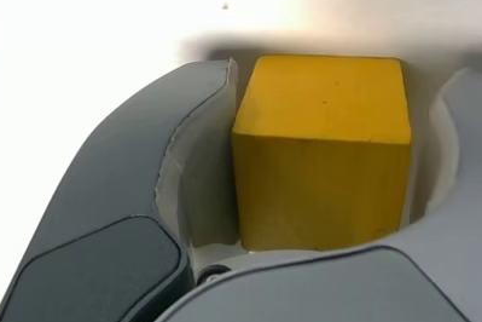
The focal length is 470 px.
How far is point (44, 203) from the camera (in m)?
0.20
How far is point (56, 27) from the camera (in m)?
0.15
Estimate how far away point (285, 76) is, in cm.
12.7
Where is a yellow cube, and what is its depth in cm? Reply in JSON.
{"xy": [323, 125], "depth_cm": 10.8}
